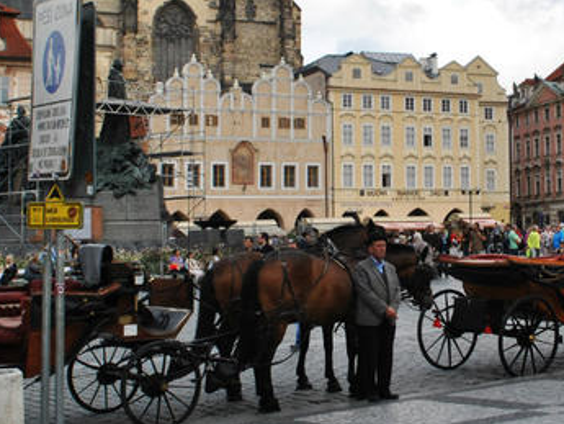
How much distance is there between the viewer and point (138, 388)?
11108 mm

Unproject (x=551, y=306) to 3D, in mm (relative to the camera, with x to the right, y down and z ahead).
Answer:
(2915, 1023, 13489)

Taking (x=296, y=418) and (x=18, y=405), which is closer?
(x=18, y=405)

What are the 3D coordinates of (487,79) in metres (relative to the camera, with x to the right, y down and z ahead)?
(12.98, -8.33, 77.87)

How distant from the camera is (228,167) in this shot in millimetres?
68909

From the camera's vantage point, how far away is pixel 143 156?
1168 inches

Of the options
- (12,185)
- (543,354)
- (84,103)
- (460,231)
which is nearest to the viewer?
(84,103)

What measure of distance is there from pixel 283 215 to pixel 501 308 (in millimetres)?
57085

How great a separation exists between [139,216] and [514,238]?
11.5m

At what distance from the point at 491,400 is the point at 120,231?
60.5 ft

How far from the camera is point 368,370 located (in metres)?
11.9

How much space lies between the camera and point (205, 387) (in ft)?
40.0

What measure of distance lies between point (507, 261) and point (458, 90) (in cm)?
6468

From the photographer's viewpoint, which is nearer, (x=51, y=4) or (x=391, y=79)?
(x=51, y=4)

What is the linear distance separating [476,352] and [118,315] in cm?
640

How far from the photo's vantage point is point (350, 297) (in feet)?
39.0

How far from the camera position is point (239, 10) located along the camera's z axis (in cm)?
7899

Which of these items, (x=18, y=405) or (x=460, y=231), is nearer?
(x=18, y=405)

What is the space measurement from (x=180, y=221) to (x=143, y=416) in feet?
163

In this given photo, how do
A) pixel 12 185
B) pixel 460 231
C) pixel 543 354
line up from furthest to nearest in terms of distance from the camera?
pixel 460 231
pixel 12 185
pixel 543 354

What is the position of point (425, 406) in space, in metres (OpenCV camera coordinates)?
(1.30, 1.74, 11.34)

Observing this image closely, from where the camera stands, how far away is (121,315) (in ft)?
35.9

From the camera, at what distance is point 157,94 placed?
69418 mm
